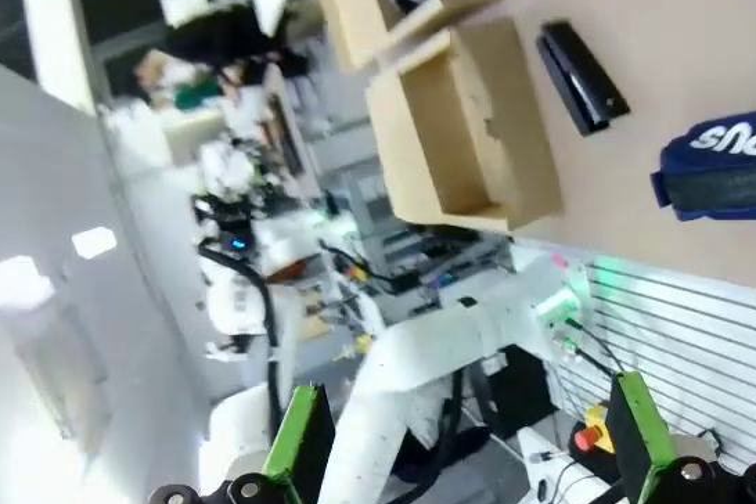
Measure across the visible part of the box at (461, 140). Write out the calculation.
Actual size ≈ 25.3 cm
Opposite edges: (435, 34), (483, 229)
Size in pixels = √((483 − 435)² + (229 − 34)²) = 201 px
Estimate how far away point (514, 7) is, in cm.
53.1
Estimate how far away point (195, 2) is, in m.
4.478
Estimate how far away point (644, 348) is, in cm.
77.8
